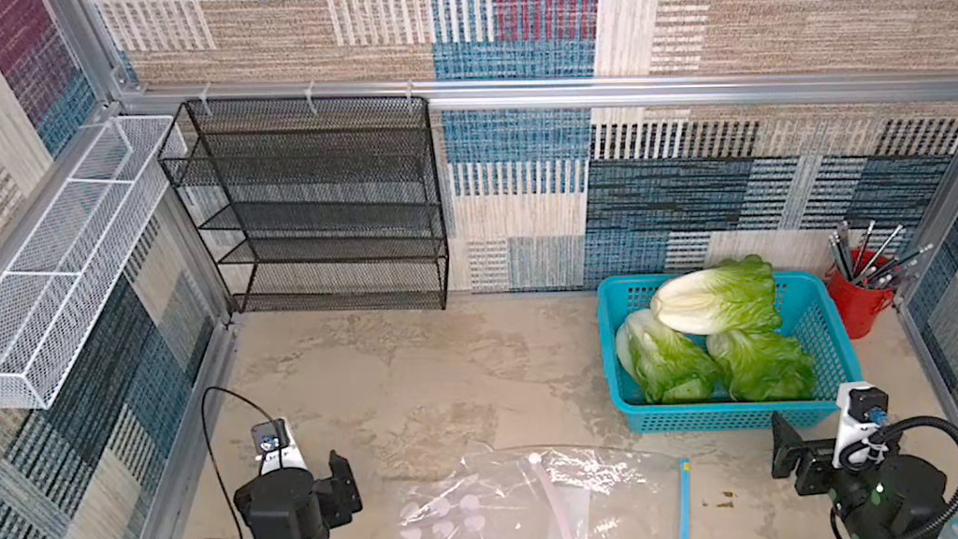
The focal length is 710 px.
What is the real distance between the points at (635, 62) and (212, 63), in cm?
55.5
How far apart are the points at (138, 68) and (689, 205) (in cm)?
80.8
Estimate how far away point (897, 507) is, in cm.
66.5
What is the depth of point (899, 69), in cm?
95.9
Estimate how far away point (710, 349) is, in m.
1.093
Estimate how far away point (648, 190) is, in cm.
111.5
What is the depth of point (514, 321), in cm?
120.2
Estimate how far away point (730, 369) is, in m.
1.035
